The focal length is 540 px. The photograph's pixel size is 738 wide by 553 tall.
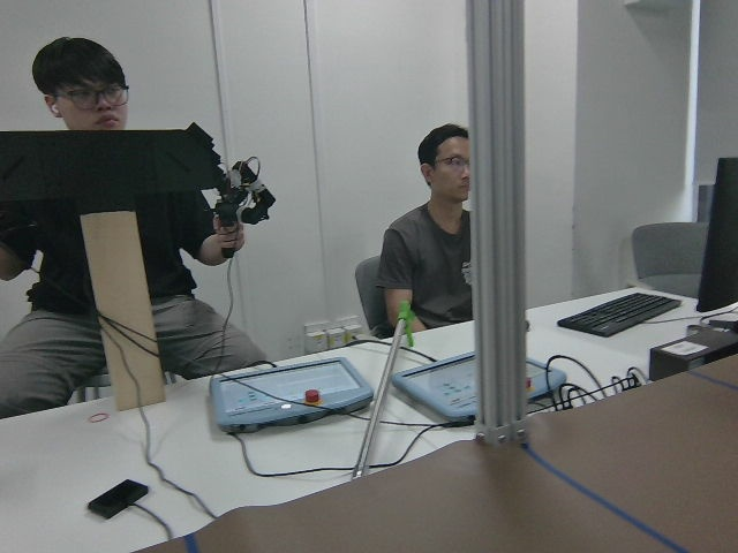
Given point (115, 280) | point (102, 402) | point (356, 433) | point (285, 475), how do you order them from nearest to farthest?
point (285, 475), point (356, 433), point (115, 280), point (102, 402)

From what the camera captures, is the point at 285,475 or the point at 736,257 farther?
the point at 736,257

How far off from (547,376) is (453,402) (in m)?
0.227

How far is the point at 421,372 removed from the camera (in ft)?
3.686

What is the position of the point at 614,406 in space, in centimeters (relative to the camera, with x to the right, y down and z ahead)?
(37.6, 19.6, 82.0)

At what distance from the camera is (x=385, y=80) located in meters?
2.472

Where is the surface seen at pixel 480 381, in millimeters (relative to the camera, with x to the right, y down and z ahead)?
(145, 134, 696)

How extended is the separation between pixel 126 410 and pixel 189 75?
1.570 m

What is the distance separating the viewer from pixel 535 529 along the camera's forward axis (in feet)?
1.781

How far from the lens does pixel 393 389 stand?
1084 mm

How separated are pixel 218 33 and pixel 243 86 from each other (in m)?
0.222

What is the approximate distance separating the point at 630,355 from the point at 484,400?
71.4cm

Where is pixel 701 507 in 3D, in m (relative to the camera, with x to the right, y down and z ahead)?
(0.353, 0.243, 0.565)

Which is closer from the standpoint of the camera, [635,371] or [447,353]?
[635,371]

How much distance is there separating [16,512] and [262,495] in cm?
34.3

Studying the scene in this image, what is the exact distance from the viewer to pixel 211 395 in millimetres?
1070

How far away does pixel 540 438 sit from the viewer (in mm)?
721

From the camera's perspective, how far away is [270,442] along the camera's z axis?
0.912 metres

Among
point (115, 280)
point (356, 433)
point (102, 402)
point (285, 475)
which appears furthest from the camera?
point (102, 402)

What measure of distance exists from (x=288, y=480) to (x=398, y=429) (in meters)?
0.219

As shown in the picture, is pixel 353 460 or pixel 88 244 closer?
pixel 353 460

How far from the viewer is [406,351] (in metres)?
1.288

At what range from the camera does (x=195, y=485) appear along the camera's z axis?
0.809m
